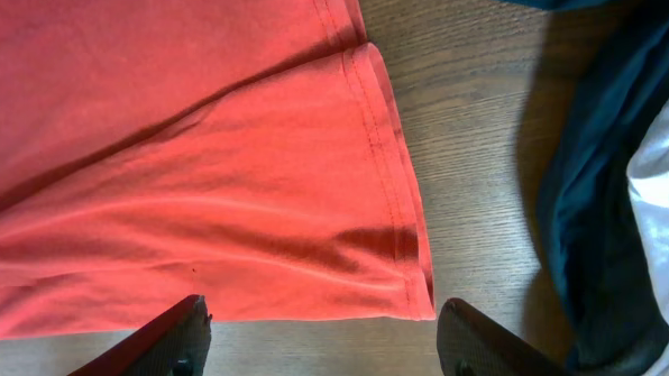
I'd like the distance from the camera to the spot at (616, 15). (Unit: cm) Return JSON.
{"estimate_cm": 16.6}
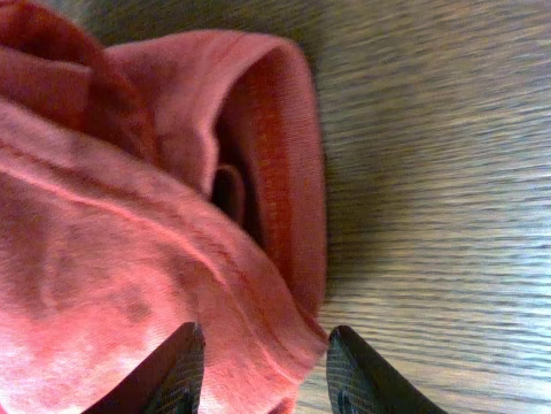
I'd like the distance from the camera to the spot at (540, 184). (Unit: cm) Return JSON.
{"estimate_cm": 7.7}
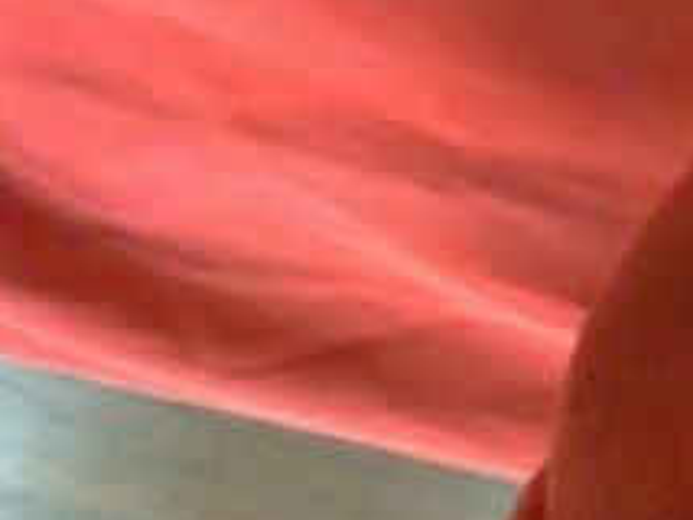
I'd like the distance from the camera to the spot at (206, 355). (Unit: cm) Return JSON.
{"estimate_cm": 16.6}
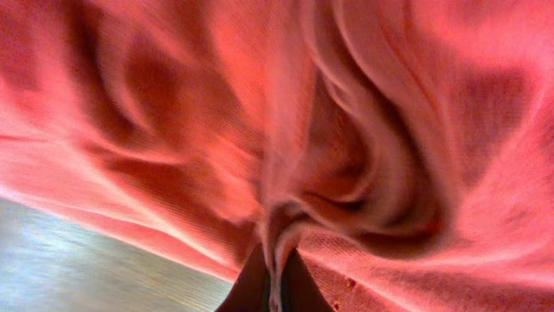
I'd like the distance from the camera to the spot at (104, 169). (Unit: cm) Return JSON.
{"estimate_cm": 10.3}
